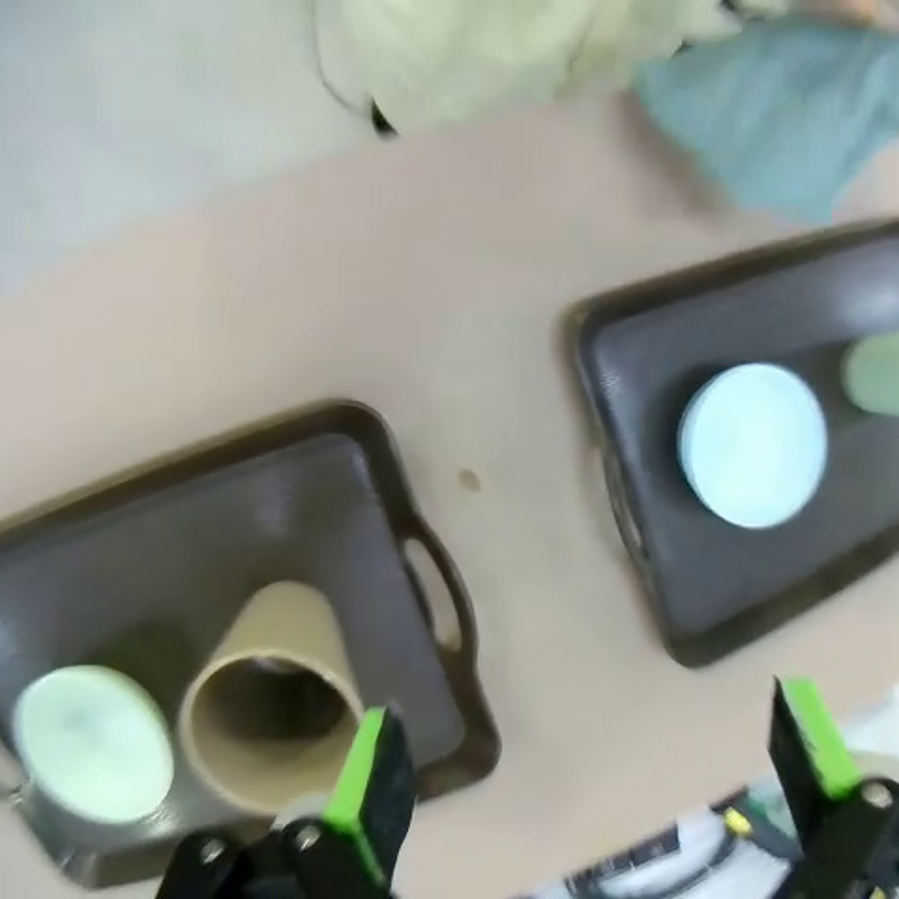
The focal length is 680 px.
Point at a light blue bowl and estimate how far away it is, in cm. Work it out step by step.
Pixel: (751, 429)
Endpoints: (752, 364), (752, 527)
Span in the image = 527 − 364 = 163 px
Physical span ≈ 11.5 cm
Depth = focal length × physical span / span in the image = 680 × 11.5 / 163 = 48.0 cm
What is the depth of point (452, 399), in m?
0.457
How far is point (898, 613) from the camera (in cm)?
62.3
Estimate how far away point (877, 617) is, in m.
0.615
